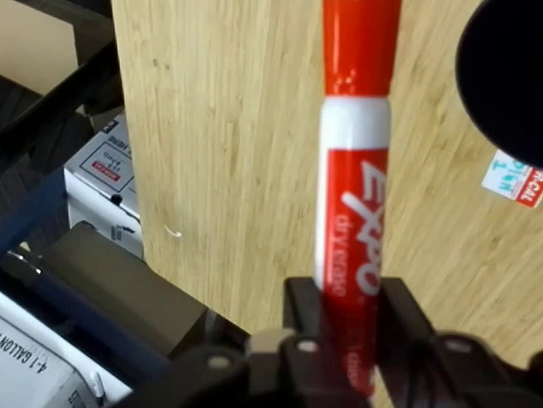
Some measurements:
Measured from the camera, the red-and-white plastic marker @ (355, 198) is 15 cm away.
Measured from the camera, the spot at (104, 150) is 101 cm away.
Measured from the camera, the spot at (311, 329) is 14 cm away.
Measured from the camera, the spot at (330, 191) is 15 cm away.
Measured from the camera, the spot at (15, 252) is 96 cm away.
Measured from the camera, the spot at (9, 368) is 93 cm away.
